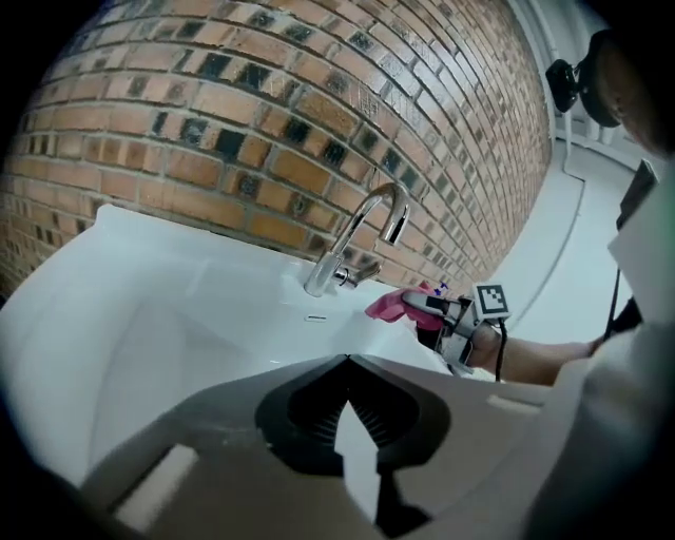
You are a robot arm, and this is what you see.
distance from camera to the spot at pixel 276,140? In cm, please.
From where the picture was taken, the spot at pixel 276,140 is about 21.8 centimeters away.
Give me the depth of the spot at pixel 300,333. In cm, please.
Along the camera's viewing axis, the spot at pixel 300,333 is 31.4 centimeters out.
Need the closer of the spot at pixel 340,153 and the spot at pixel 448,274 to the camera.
Of the spot at pixel 340,153 and the spot at pixel 448,274, the one in front from the camera's view is the spot at pixel 340,153.
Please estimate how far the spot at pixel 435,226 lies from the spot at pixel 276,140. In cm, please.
The spot at pixel 276,140 lies at a distance from the spot at pixel 435,226 of about 48.8 centimeters.
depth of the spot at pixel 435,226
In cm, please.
Relative to the camera, the spot at pixel 435,226 sits at a depth of 46.2 centimeters.
